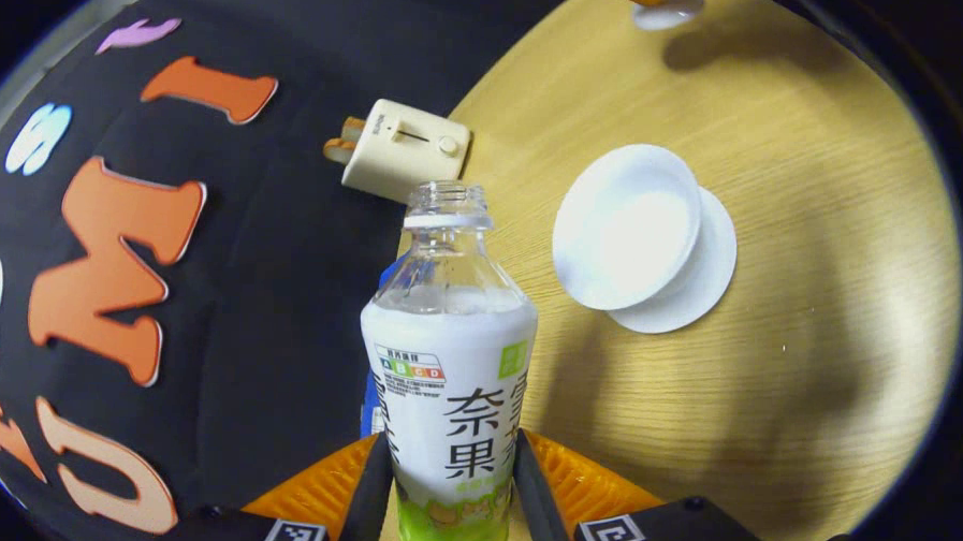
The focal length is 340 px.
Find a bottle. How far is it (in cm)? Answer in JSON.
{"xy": [448, 318], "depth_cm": 9.1}
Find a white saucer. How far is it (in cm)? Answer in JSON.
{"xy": [686, 300], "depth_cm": 15.9}
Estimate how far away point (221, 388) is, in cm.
46.4
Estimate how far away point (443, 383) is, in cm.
9.3
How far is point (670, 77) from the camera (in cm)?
17.9
